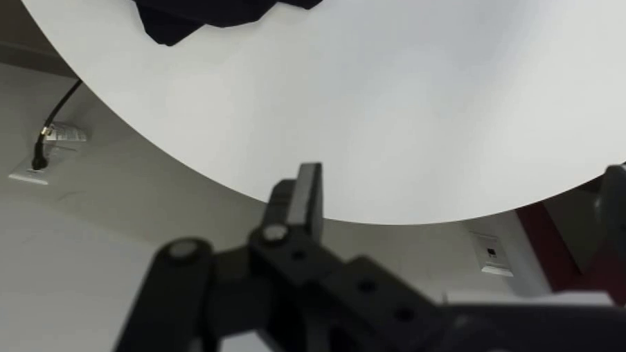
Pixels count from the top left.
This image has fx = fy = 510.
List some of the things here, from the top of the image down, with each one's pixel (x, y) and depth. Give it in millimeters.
- white wall socket: [55, 155]; 1014 mm
- white wall socket: [492, 258]; 1061 mm

